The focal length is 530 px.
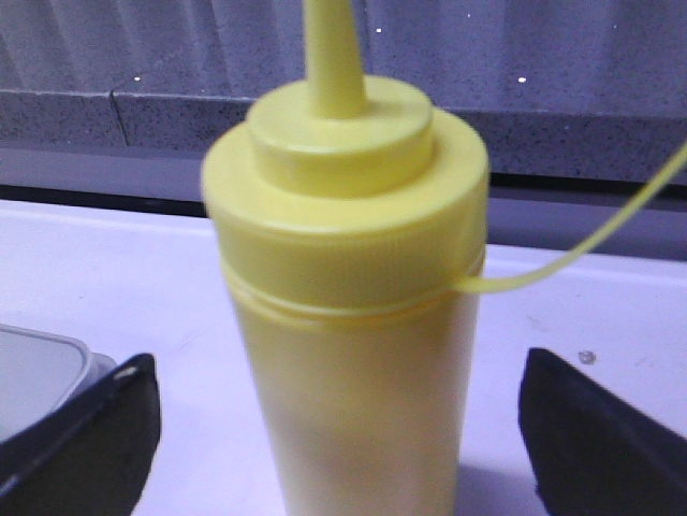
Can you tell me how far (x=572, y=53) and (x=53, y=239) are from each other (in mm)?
397

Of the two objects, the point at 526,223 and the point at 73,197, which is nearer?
the point at 526,223

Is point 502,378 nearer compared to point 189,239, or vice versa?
point 502,378

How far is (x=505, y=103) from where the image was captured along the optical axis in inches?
12.05

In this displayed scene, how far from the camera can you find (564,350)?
28.0 centimetres

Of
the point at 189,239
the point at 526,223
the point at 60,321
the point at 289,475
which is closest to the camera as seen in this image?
the point at 289,475

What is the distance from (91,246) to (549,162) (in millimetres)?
313

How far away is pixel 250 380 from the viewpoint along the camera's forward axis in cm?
27.7

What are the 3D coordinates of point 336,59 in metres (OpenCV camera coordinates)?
(-0.001, -0.036, 0.103)

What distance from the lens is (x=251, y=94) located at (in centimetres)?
33.9

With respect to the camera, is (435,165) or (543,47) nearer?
(435,165)

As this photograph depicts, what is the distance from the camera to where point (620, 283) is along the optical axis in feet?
1.045

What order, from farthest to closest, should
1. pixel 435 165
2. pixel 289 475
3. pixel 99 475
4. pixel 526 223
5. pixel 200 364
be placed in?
pixel 526 223 → pixel 200 364 → pixel 289 475 → pixel 435 165 → pixel 99 475

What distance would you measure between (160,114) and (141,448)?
289 mm

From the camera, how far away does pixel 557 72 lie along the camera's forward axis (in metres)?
0.343

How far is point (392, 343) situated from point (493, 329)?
0.198 metres

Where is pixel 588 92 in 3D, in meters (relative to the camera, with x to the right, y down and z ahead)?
(0.146, -0.089, 0.313)

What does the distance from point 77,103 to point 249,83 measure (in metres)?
0.118

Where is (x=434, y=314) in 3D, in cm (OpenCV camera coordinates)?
(2.0, 1.5, 11.4)

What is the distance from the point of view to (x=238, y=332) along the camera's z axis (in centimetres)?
30.6

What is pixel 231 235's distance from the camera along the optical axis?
0.347 feet

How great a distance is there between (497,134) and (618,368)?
14.0 cm

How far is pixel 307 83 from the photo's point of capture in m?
0.114
